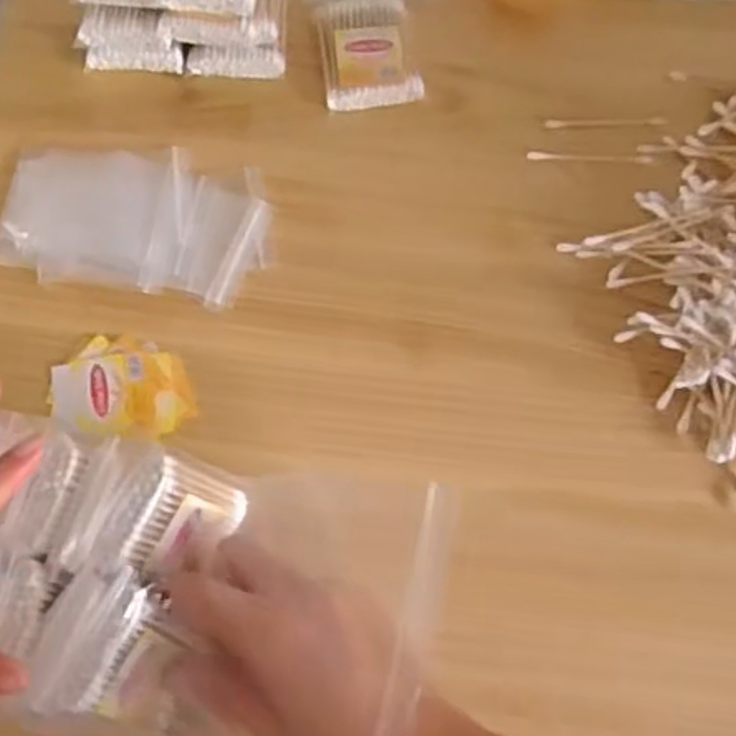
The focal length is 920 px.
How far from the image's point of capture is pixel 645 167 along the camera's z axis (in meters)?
0.56

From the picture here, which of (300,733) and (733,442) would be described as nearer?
(300,733)

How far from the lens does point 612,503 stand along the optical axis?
0.50 metres

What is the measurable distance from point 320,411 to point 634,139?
253mm

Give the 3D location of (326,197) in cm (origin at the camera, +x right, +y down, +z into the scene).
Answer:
(-2.5, -9.9, 53.3)

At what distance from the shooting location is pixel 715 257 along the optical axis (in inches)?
20.72

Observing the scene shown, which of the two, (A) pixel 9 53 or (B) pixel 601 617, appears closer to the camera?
(B) pixel 601 617

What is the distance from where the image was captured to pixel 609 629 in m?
0.48

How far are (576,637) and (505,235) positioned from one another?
220mm

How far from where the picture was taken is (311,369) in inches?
19.72

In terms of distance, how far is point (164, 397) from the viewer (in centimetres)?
48.0

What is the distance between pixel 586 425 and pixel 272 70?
0.905 feet

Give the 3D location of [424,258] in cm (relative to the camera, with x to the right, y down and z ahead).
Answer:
(3.0, -6.2, 53.1)

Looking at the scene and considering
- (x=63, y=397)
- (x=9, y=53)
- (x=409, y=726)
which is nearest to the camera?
(x=409, y=726)

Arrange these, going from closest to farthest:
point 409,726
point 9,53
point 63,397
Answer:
point 409,726, point 63,397, point 9,53

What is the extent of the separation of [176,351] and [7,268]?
0.11 m

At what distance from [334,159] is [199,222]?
9.0 centimetres

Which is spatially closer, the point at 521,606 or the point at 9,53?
the point at 521,606

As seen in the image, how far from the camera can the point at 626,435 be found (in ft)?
1.68

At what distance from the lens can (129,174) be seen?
0.52m

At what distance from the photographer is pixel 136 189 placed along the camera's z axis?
1.699ft

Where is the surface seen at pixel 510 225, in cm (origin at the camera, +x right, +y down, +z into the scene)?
(8.0, -8.3, 54.8)

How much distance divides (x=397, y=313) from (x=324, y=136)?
0.388ft
